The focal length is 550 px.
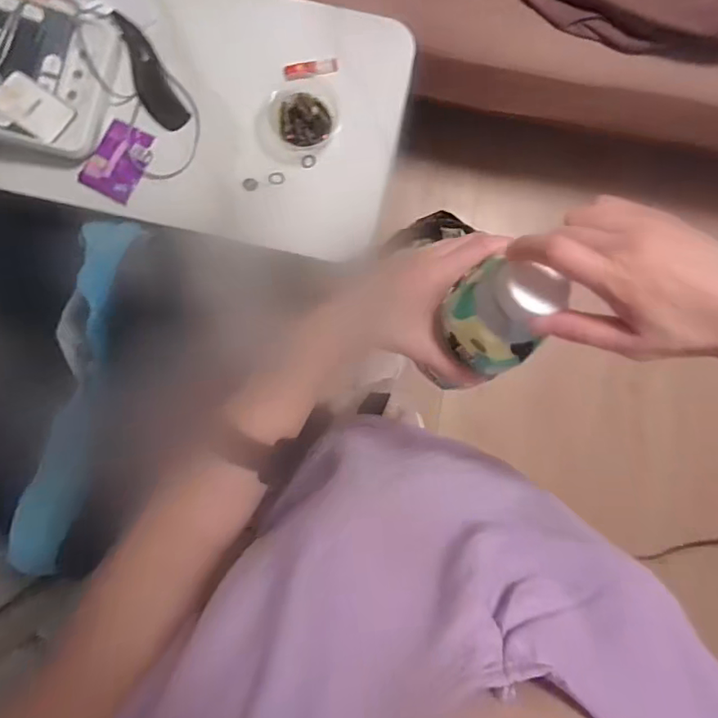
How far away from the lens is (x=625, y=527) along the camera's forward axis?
1.273m

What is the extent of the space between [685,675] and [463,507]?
12.8cm

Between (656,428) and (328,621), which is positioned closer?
(328,621)

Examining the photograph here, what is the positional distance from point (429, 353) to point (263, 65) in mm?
615

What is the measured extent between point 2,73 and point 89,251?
26.5 cm

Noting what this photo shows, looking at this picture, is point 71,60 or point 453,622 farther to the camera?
point 71,60

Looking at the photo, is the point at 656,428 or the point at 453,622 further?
the point at 656,428

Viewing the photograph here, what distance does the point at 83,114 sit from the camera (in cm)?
74.5

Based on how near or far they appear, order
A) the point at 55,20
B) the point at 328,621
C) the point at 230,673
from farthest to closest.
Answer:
the point at 55,20, the point at 328,621, the point at 230,673

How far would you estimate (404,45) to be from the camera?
29.77 inches

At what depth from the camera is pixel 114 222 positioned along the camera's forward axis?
31.93 inches

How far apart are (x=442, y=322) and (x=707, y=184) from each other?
1370mm

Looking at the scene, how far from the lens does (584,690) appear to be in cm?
23.3

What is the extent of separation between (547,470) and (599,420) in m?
0.169

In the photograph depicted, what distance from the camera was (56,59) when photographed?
0.720 metres

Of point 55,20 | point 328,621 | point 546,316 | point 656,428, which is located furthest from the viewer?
point 656,428

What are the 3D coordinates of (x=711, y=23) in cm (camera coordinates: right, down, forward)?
(58.5, -55.8, 80.7)

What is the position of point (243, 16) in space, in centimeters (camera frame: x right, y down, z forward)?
(-17.8, -53.1, 76.8)

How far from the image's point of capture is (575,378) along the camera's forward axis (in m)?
1.310

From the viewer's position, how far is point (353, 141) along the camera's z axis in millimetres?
767

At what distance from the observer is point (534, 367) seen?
4.327 ft

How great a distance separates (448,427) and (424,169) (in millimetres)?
624

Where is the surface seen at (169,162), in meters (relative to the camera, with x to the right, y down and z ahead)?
(-0.283, -0.302, 0.789)
